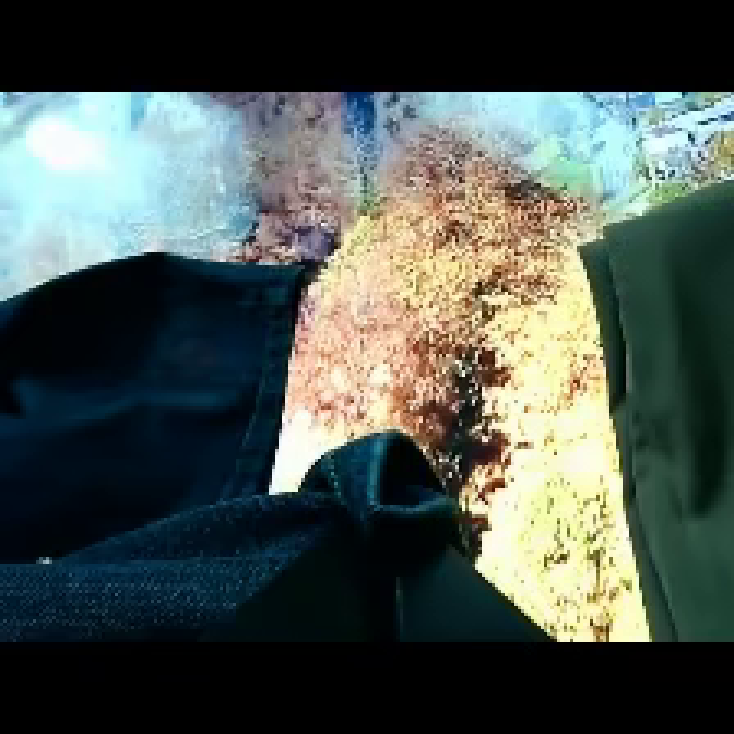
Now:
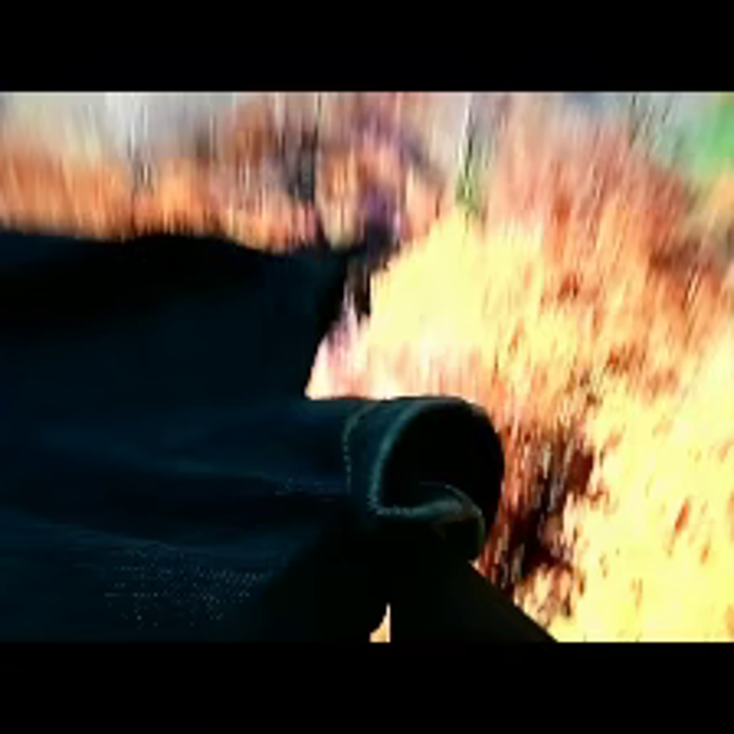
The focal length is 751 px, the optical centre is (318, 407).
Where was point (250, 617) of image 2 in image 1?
on the gripper
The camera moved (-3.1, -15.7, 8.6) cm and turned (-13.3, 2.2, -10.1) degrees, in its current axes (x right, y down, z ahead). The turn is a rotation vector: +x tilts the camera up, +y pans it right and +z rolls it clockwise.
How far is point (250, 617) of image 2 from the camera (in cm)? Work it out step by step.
Same point in image 1: it moves with the camera, so can't triangulate
Estimated depth ≈ 11.0 cm
